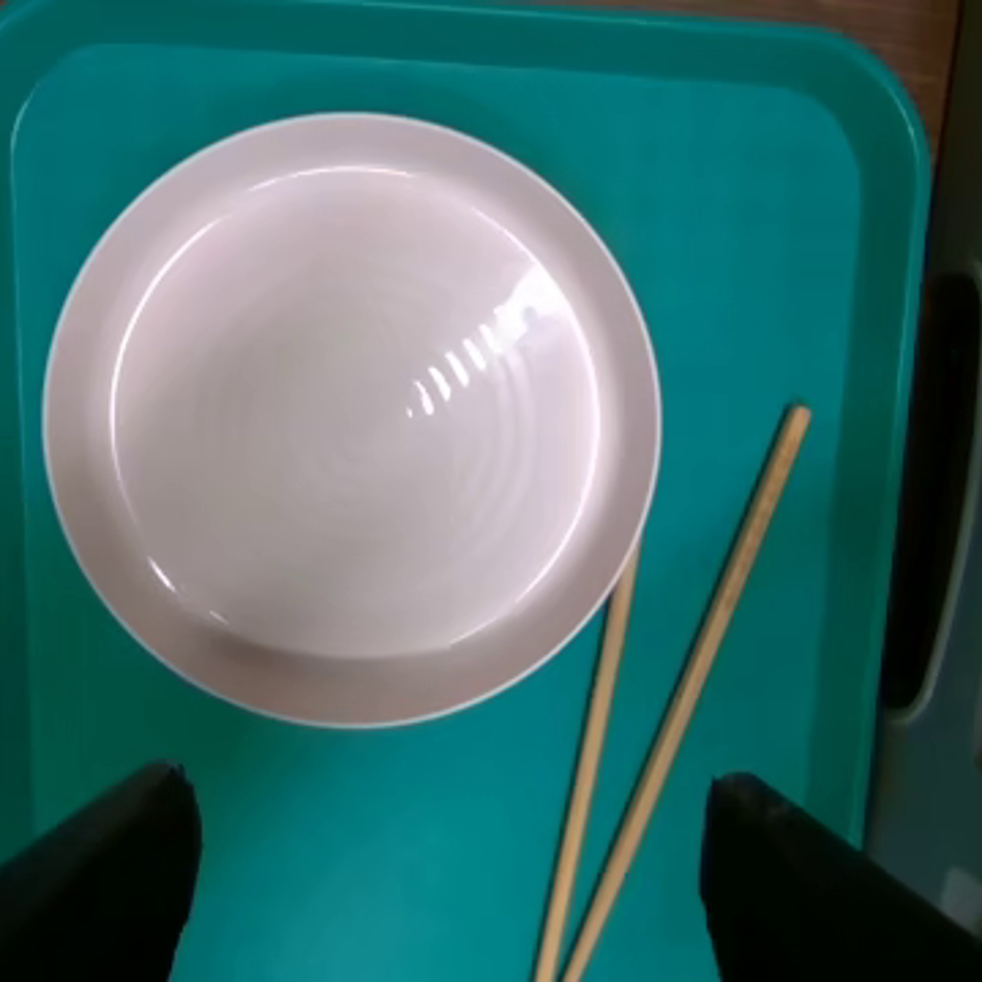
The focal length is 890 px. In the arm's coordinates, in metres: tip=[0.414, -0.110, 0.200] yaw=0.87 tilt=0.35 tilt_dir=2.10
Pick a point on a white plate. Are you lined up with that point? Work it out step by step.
White plate: at (355, 407)
Spot straight below the gripper: (376, 518)
Gap right in the picture ≈ -0.006 m
Gap up in the picture ≈ 0.037 m
Picture right, in the arm's axes = (cos(yaw), sin(yaw)) = (cos(0.87), sin(0.87)) = (0.645, 0.764)
Picture up, in the arm's axes = (-sin(yaw), cos(yaw)) = (-0.764, 0.645)
Move = gap right × picture right + gap up × picture up = -0.006 × (0.645, 0.764) + 0.037 × (-0.764, 0.645) = (-0.032, 0.019) m
Target = tip + move = (0.414, -0.110) + (-0.032, 0.019) = (0.382, -0.091) m
Length of the move = √((-0.032)² + 0.019²) = 0.037 m
Lined up (within 0.02 m)? 0.037 ≥ 0.02, so no
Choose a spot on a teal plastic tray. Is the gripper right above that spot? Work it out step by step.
Teal plastic tray: at (726, 137)
Spot straight below the gripper: (376, 518)
Gap right in the picture ≈ 0.115 m
Gap up in the picture ≈ 0.124 m
Picture right, in the arm's axes = (cos(yaw), sin(yaw)) = (cos(0.87), sin(0.87)) = (0.645, 0.764)
Picture up, in the arm's axes = (-sin(yaw), cos(yaw)) = (-0.764, 0.645)
Move = gap right × picture right + gap up × picture up = 0.115 × (0.645, 0.764) + 0.124 × (-0.764, 0.645) = (-0.021, 0.168) m
Target = tip + move = (0.414, -0.110) + (-0.021, 0.168) = (0.393, 0.058) m
Length of the move = √((-0.021)² + 0.168²) = 0.169 m
Lined up (within 0.02 m)? 0.169 ≥ 0.02, so no
